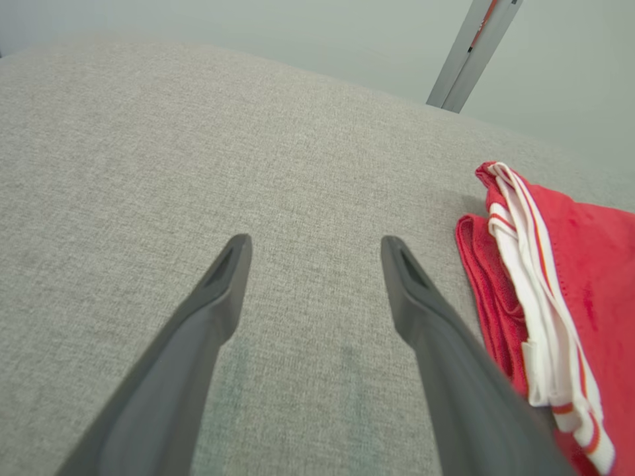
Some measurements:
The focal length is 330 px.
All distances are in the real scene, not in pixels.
point-to-point distance the spot at pixel x=424, y=214–the spot at pixel x=132, y=229: 175 mm.
the spot at pixel x=469, y=238 observed depth: 203 mm.
deeper object, the spot at pixel x=132, y=229 vs the spot at pixel x=377, y=139: The spot at pixel x=377, y=139.
far object the spot at pixel x=335, y=45 vs the spot at pixel x=340, y=122: The spot at pixel x=335, y=45.
the spot at pixel x=424, y=214 depth beyond the spot at pixel x=530, y=383: 75 mm.
the spot at pixel x=530, y=383 / the spot at pixel x=335, y=45 distance: 626 mm.
